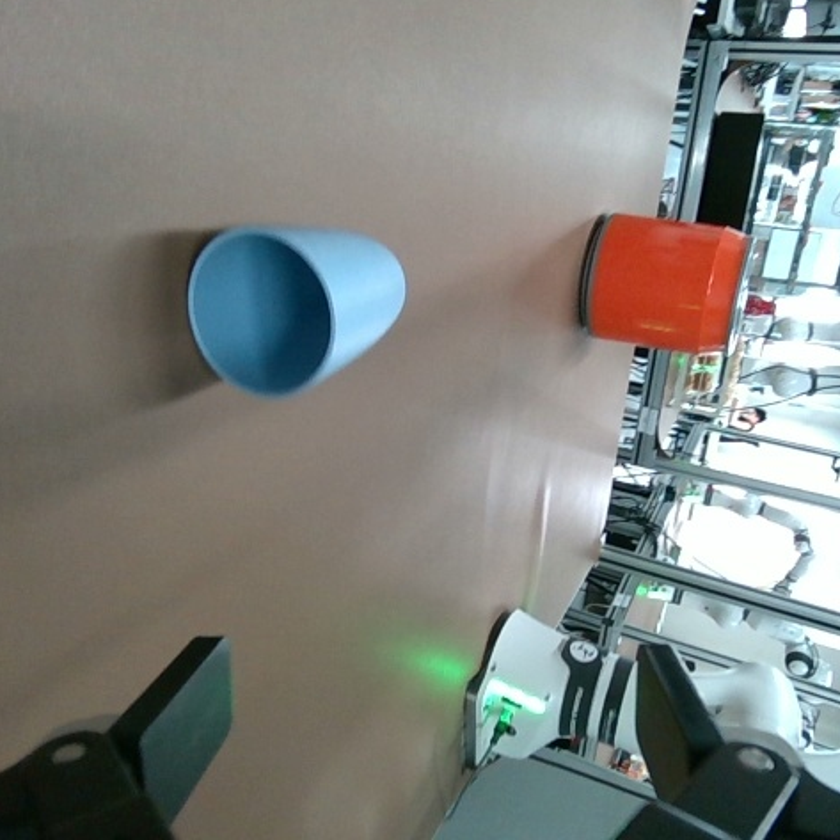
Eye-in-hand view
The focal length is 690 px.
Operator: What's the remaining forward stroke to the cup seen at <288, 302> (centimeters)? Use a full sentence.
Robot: In the gripper's forward direction, the gap from the tips to the cup seen at <288, 302> measures 20.5 cm.
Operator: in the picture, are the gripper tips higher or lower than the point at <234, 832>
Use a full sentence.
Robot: The gripper tips are higher in the picture.
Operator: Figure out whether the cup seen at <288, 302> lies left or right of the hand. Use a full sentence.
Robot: To bring the tool in line with the cup seen at <288, 302>, nudge it left.
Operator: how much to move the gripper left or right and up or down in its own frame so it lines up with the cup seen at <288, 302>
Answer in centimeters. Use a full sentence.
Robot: The in-plane displacement from the gripper axis to the cup seen at <288, 302> amounts to 8.9 cm left and 10.7 cm up.
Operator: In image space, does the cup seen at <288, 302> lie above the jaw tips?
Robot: Yes.
